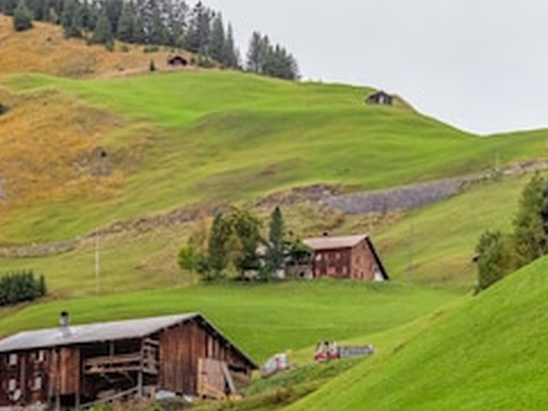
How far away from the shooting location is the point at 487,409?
124ft

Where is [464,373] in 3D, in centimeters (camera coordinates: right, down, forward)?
(638, 562, 4256)

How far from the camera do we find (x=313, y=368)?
71764 mm

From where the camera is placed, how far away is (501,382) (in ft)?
131

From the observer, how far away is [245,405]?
65375mm

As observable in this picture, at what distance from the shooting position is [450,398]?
40646 mm

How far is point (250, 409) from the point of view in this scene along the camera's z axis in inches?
2541

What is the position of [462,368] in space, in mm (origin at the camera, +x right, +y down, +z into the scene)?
(6382, 5534, 43131)

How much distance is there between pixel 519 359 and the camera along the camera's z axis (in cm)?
4142

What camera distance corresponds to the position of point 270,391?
6644 cm

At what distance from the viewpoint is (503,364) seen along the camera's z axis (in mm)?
41601
